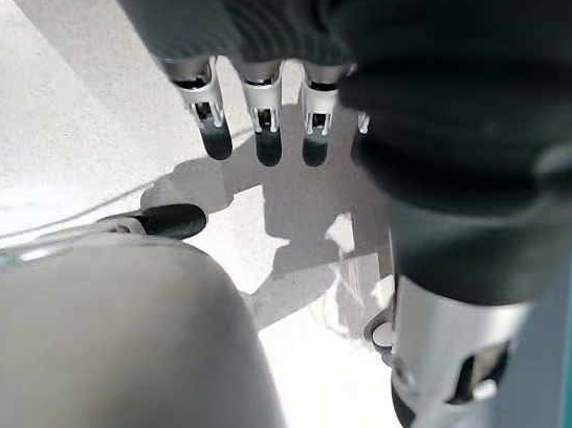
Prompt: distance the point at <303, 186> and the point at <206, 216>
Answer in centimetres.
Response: around 22.7 cm

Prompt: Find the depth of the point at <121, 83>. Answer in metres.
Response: around 0.616 m

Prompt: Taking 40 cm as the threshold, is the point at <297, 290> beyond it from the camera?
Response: yes

